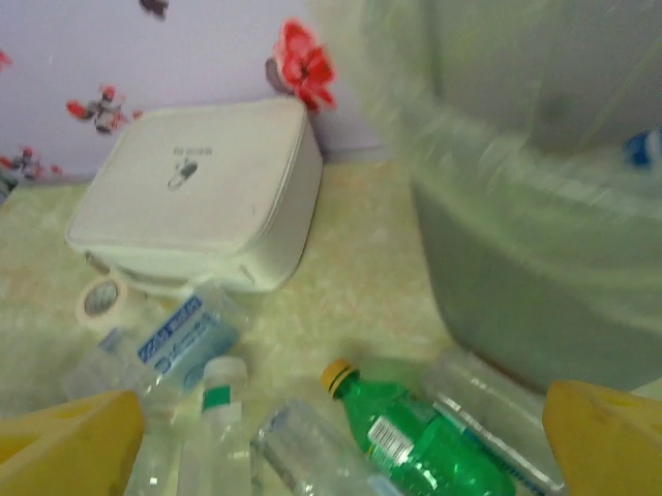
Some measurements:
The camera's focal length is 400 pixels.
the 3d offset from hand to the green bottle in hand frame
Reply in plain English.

55 millimeters to the right, 170 millimeters down and 128 millimeters forward in the hand's frame.

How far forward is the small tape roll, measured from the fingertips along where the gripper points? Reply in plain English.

Around 312 millimeters to go.

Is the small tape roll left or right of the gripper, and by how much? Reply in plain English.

For the small tape roll: 257 millimeters to the left.

